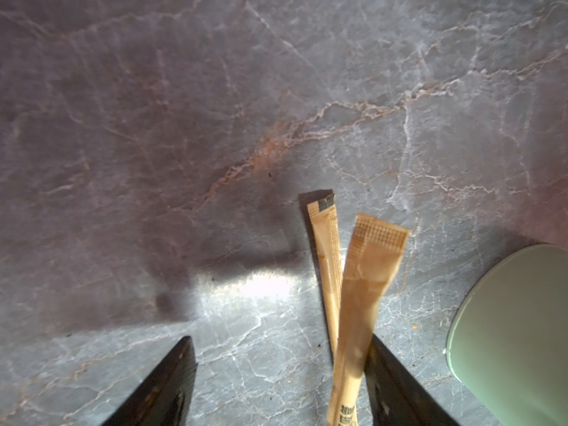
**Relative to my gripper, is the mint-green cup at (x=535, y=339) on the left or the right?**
right

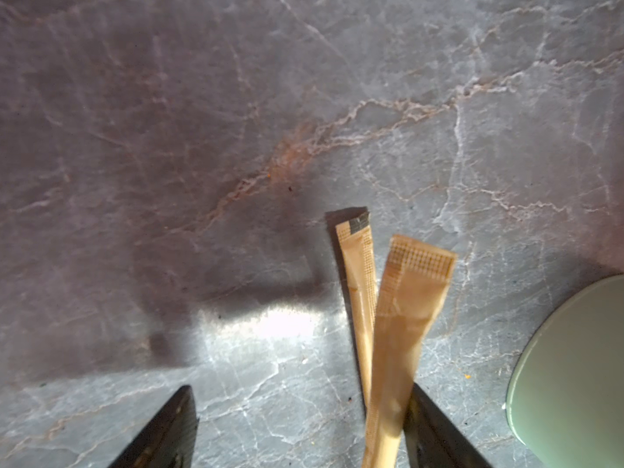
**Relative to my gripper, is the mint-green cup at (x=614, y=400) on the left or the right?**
right

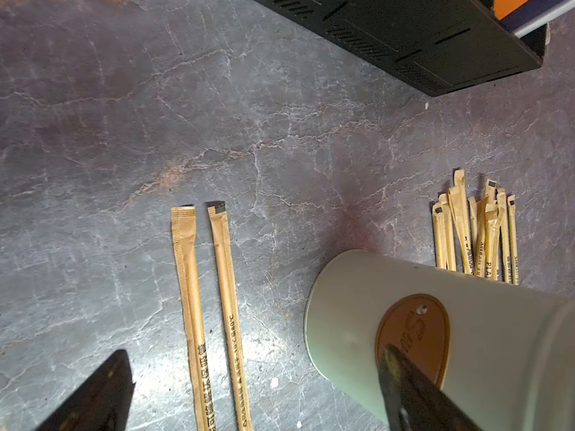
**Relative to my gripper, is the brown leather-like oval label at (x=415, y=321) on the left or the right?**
right

